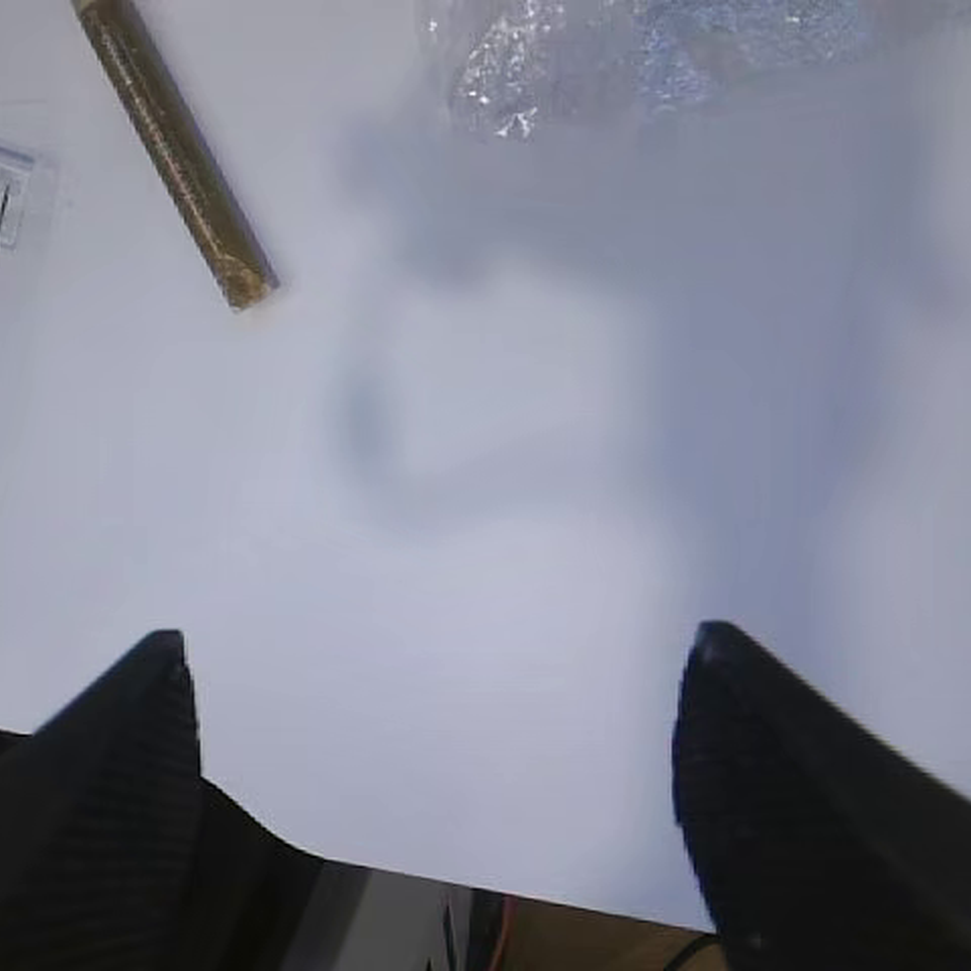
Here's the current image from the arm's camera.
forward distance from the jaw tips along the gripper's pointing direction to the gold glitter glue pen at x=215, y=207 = 208 mm
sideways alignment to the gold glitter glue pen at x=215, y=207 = left 61 mm
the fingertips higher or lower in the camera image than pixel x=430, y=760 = higher
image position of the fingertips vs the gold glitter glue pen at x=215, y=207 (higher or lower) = lower
